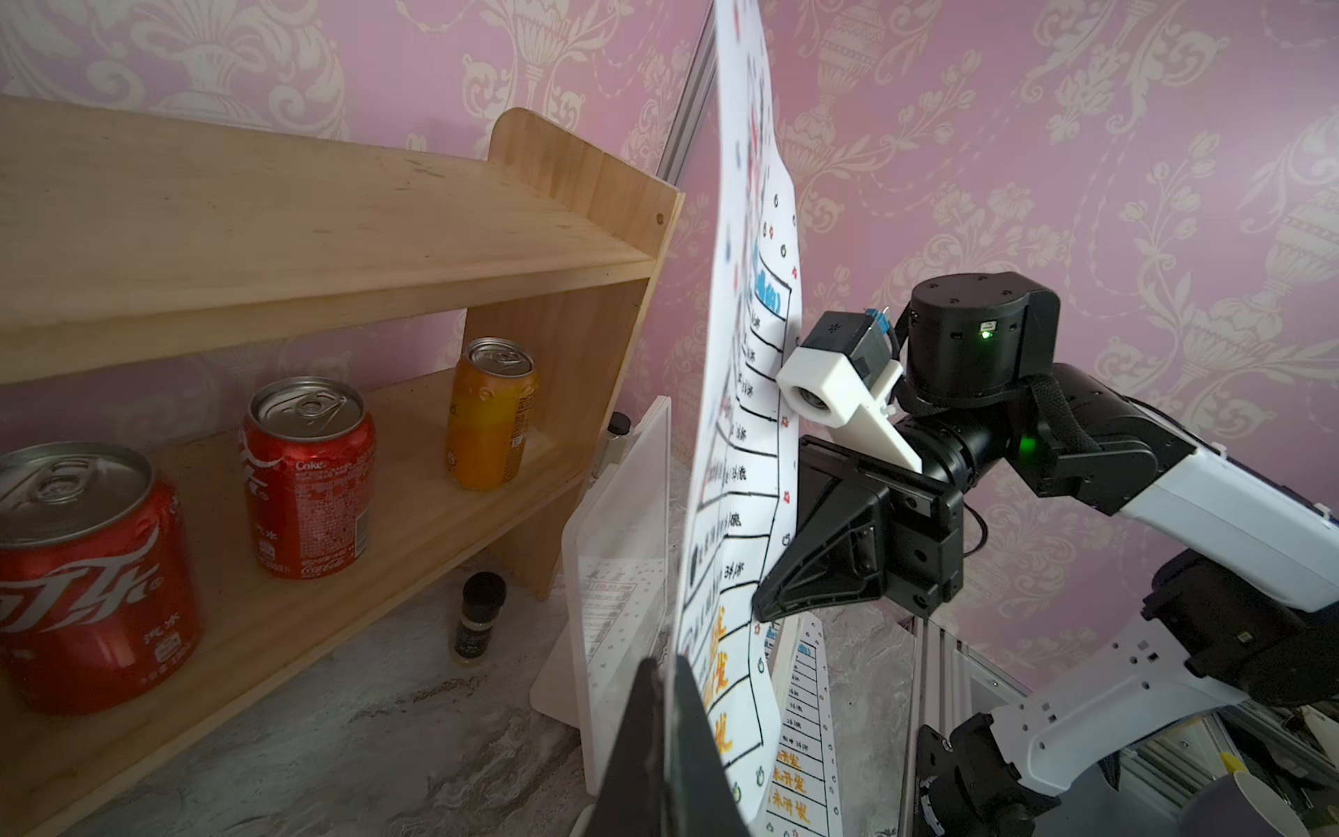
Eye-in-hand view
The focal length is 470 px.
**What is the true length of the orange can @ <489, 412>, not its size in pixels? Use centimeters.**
About 12.3 cm.

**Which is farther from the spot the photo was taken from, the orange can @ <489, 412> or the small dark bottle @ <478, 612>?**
The small dark bottle.

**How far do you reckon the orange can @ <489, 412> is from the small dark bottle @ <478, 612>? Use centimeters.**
About 21.3 cm.

